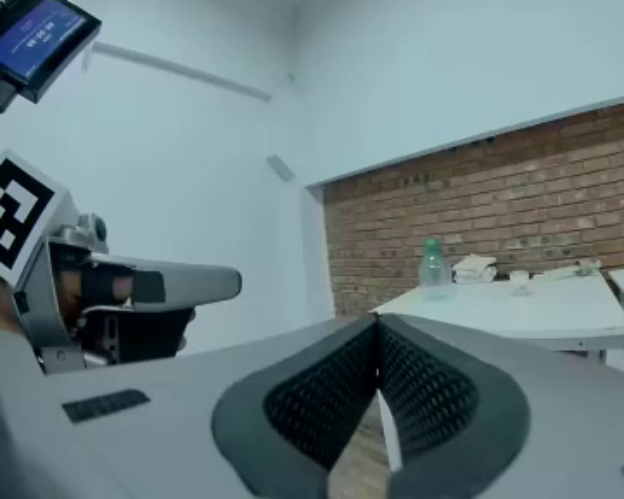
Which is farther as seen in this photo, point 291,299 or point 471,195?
point 291,299

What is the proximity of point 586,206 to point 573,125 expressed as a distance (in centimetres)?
18.8

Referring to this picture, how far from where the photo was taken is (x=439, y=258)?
2.022 feet

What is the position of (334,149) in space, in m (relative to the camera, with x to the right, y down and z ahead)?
(0.063, -0.312, 0.779)

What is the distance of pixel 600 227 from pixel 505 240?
0.22 metres

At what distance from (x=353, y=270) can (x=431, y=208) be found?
33.3 cm

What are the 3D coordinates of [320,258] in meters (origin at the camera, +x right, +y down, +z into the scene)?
(0.029, 0.031, 0.930)

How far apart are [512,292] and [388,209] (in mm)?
397

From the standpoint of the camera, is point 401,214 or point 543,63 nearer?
point 543,63

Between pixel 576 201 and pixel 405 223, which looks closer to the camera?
pixel 576 201

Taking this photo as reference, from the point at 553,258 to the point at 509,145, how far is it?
0.28 metres

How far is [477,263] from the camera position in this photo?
54.3cm

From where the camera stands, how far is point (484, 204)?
526 mm

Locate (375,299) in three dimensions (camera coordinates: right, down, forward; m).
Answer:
(0.190, 0.158, 0.801)

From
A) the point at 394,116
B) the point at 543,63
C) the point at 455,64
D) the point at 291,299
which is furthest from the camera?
the point at 291,299

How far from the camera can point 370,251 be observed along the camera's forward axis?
2.601 ft

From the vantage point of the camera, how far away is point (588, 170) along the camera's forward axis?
34.3 cm

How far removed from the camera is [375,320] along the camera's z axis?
108 millimetres

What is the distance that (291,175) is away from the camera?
0.97m

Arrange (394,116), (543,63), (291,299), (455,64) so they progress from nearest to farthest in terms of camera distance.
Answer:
(543,63) → (455,64) → (394,116) → (291,299)

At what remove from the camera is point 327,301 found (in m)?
0.94

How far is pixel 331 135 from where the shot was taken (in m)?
0.78

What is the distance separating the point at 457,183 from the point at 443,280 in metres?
0.25
